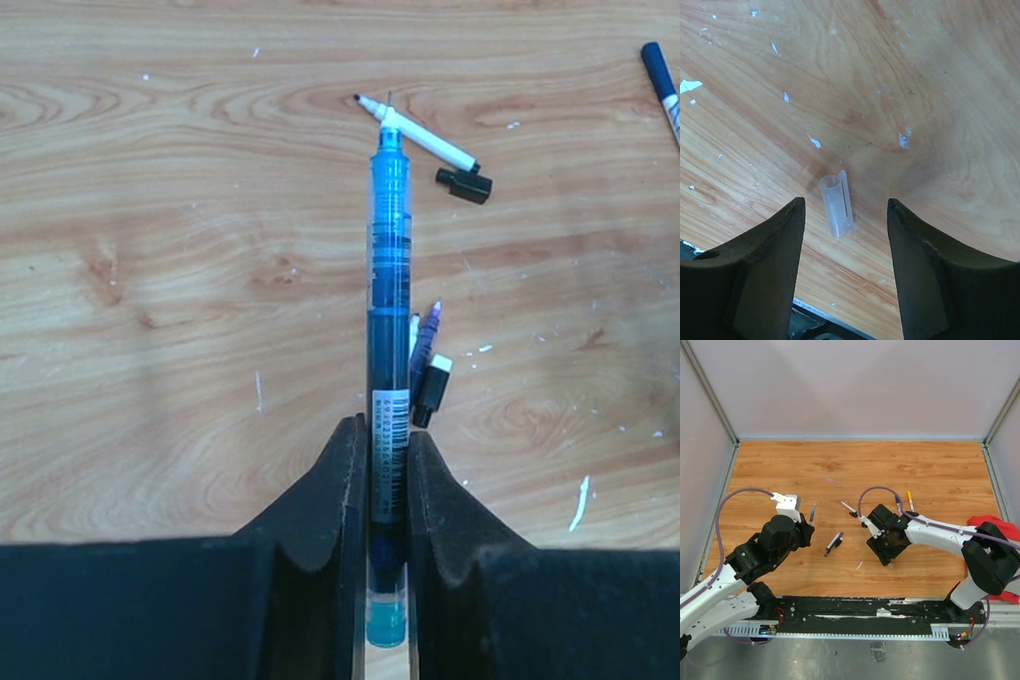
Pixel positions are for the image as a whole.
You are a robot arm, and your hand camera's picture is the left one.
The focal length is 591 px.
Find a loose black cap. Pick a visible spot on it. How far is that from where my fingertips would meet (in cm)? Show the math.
Where the fingertips would meet: at (389, 441), depth ≈ 14.9 cm
Loose black cap: at (464, 182), depth ≈ 35.1 cm
Ahead = object depth - fingertip depth = 35.1 - 14.9 = 20.2 cm
Right of the fingertips ≈ 4.4 cm
Down from the fingertips ≈ -12.8 cm
Distance = √(ahead² + right² + down²) = √(20.2² + 4.4² + (-12.8)²) = 24.3 cm
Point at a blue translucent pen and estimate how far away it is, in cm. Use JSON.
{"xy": [388, 286], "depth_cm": 12.7}
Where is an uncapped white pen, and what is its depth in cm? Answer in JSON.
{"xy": [416, 131], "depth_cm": 35.2}
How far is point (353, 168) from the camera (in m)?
0.345
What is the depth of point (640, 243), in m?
0.391
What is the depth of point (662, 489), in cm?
36.1
